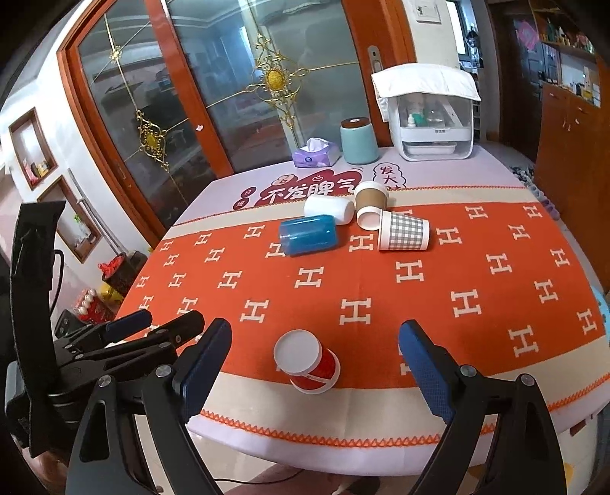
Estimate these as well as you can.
How far back is the spot at pixel (x=176, y=177) relative to the spot at pixel (x=262, y=401), as seen by the camera in mm? Roughly is fine. -> The spot at pixel (x=176, y=177) is 778 mm farther back.
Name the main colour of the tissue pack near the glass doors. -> The tissue pack is mainly purple.
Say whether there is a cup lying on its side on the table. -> Yes, there is a cup lying on its side on the table.
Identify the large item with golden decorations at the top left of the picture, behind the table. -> A wood-framed glass door
Let me know whether the orange cloth at pixel (x=381, y=282) is farther from the camera than 560 mm. -> no
What's the distance to the red paper cup at pixel (x=309, y=364) from the camera position in mm? Roughly is fine. -> 239 mm.
